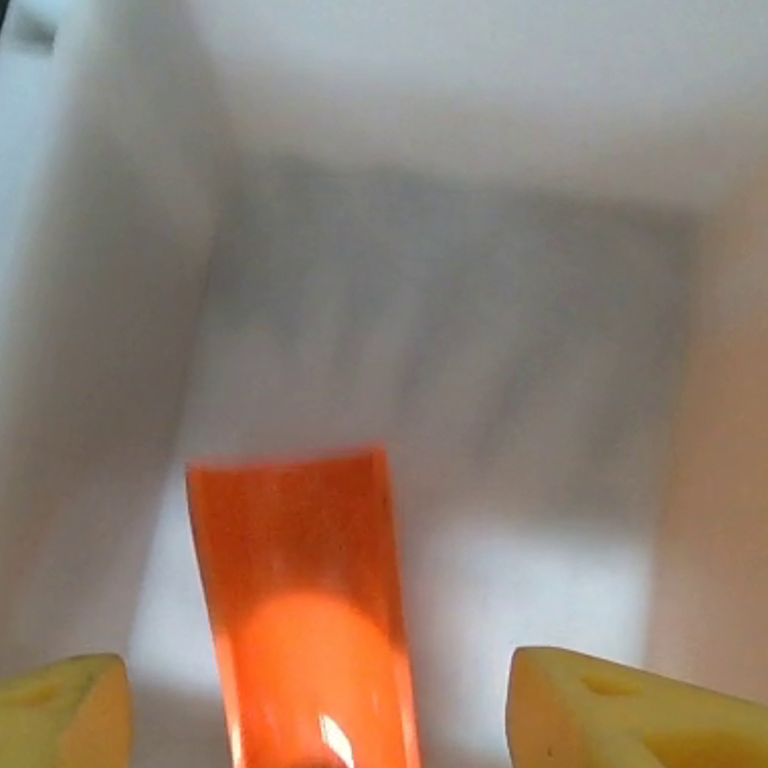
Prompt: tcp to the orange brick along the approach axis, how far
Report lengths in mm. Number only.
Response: 29

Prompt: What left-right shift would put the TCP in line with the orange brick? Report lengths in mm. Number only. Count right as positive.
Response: -2

